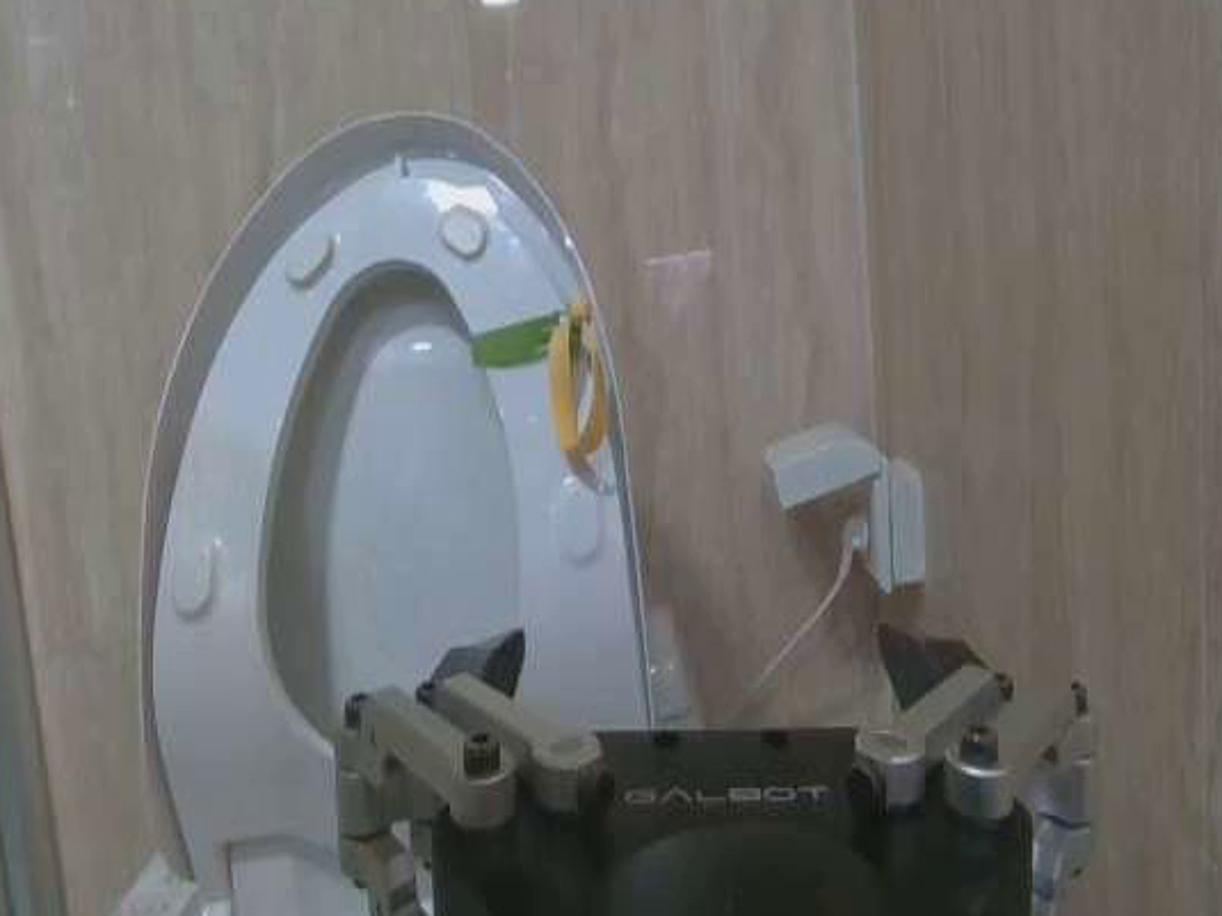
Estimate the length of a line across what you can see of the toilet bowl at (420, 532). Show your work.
Physical size ≈ 37.8 cm
Edge pixels: (144, 560), (631, 512)
Size in the image = √((631 - 144)² + (560 - 512)²) = 489 px
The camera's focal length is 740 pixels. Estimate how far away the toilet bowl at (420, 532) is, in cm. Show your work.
Depth = focal length · physical size / size in the image = 740 · 37.8 / 489 = 57.2 cm
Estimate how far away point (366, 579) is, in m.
0.630
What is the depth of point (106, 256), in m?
0.889
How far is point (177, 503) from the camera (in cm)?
57.8
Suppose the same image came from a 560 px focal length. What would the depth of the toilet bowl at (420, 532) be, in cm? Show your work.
Depth = focal length · physical size / size in the image = 560 · 37.8 / 489 = 43.3 cm
